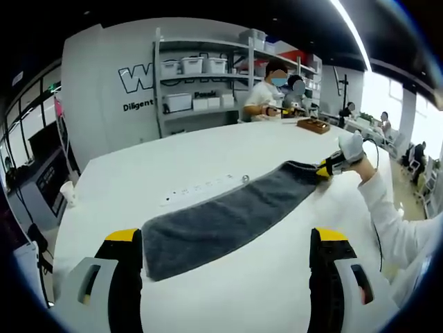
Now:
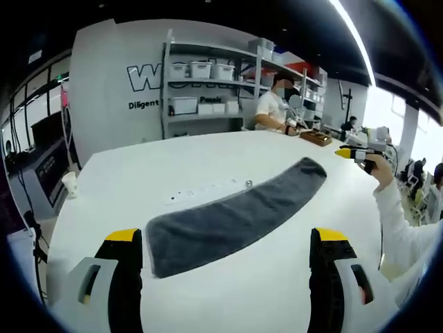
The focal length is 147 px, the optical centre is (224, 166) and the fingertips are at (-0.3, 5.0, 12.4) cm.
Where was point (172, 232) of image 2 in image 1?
[166, 234]
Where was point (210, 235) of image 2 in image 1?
[204, 235]
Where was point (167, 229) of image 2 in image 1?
[161, 231]
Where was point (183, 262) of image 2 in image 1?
[177, 265]
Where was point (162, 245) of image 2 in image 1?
[156, 249]
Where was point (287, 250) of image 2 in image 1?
[285, 249]
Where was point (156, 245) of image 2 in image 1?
[149, 249]
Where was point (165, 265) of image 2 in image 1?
[160, 268]
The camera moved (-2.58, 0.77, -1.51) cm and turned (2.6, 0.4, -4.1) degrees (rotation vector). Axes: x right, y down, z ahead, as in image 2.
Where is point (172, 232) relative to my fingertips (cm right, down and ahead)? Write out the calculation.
Same point in image 1: (166, 234)
Lens distortion: too large to triangulate
Estimated depth ≈ 29.6 cm
Right of the camera ≈ -11.9 cm
Down from the camera ≈ 15.2 cm
From the fingertips = (right, down, depth) − fingertips = (-11.9, 15.2, 29.6) − (-0.3, 5.0, 12.4) = (-11.6, 10.2, 17.2) cm
Is that point where the fingertips would close? no
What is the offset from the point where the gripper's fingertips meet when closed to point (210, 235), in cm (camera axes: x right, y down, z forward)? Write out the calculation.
Same point in image 1: (204, 235)
Lens distortion: too large to triangulate
Estimated depth ≈ 30.9 cm
Right of the camera ≈ -3.1 cm
Down from the camera ≈ 15.8 cm
From the fingertips = (right, down, depth) − fingertips = (-3.1, 15.8, 30.9) − (-0.3, 5.0, 12.4) = (-2.8, 10.8, 18.5) cm
Is that point where the fingertips would close? no
